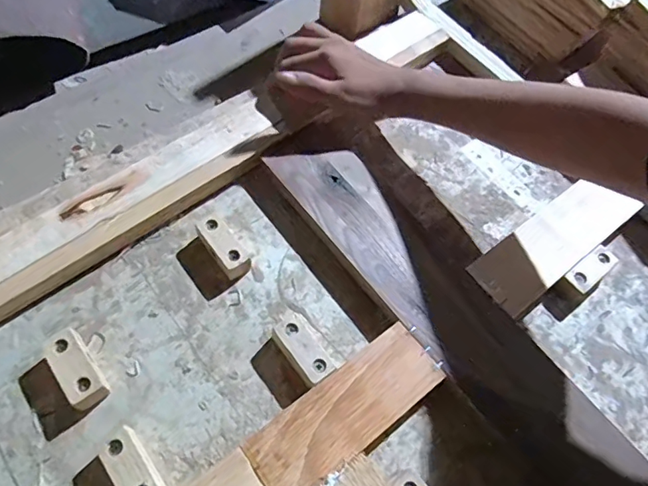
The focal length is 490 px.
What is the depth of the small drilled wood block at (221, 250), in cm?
38.1
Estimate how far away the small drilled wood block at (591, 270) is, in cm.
40.3
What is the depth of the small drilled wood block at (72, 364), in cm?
33.1
